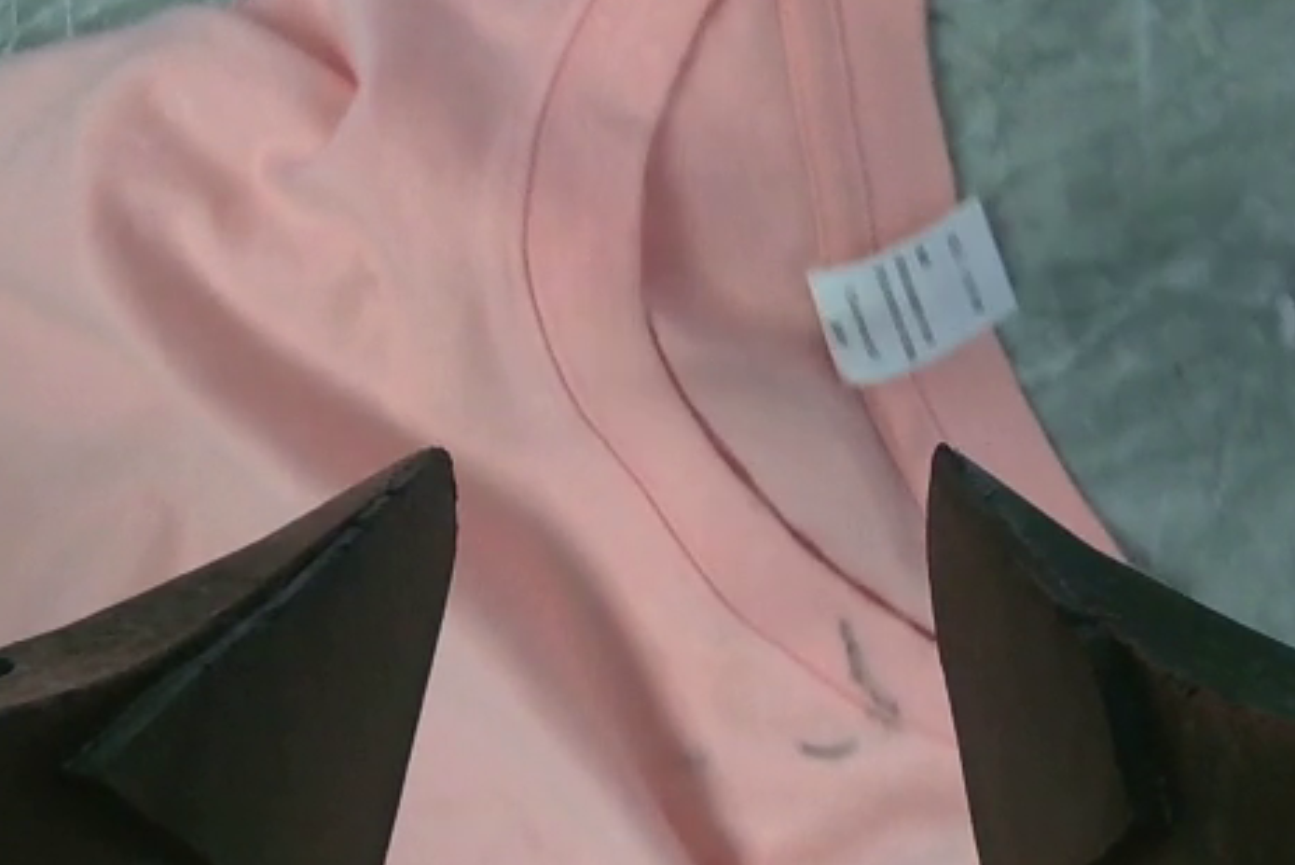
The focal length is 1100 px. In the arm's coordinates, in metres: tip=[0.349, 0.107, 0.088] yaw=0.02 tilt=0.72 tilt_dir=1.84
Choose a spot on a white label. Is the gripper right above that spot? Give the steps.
White label: pixel (899, 309)
Where the gripper would land: (780, 372)
Gap right in the image ≈ 0.022 m
Gap up in the image ≈ 0.014 m
Image right, in the arm's axes = (cos(yaw), sin(yaw)) = (cos(0.02), sin(0.02)) = (1.000, 0.020)
Image up, in the arm's axes = (-sin(yaw), cos(yaw)) = (-0.020, 1.000)
Move = gap right × image right + gap up × image up = 0.022 × (1.000, 0.020) + 0.014 × (-0.020, 1.000) = (0.022, 0.014) m
Target = tip + move = (0.349, 0.107) + (0.022, 0.014) = (0.371, 0.121) m
Length of the move = √(0.022² + 0.014²) = 0.026 m
Lined up (within 0.02 m)? 0.026 ≥ 0.02, so no
